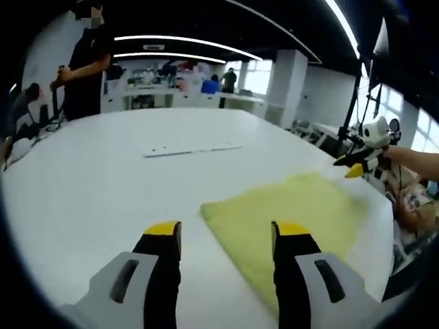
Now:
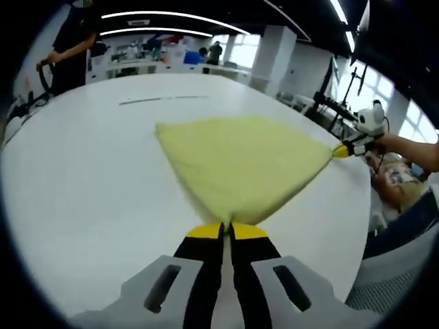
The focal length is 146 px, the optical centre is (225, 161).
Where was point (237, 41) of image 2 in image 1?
[250, 67]
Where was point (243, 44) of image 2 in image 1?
[256, 70]
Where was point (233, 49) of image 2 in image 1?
[247, 75]
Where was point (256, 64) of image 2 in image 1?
[271, 90]
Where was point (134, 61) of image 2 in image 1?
[150, 86]
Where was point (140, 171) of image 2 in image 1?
[198, 275]
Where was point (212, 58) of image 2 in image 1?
[228, 86]
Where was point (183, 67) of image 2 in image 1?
[201, 97]
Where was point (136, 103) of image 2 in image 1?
[163, 158]
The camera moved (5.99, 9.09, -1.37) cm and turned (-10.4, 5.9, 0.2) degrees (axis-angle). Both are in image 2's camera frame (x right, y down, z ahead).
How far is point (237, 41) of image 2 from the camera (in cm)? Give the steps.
Same point in image 1: (250, 67)
Lens distortion: too large to triangulate
Estimated depth: about 424.9 cm
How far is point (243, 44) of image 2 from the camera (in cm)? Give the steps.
Same point in image 1: (256, 70)
Lens distortion: too large to triangulate
Estimated depth: about 413.7 cm
